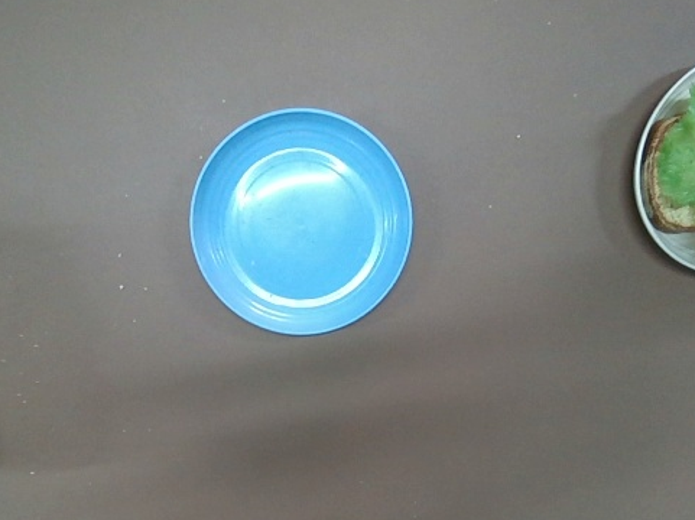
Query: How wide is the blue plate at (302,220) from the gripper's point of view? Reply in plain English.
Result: It's about 19.7 cm across.
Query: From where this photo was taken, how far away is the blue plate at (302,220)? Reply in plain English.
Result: It's roughly 51.3 cm from the lens.
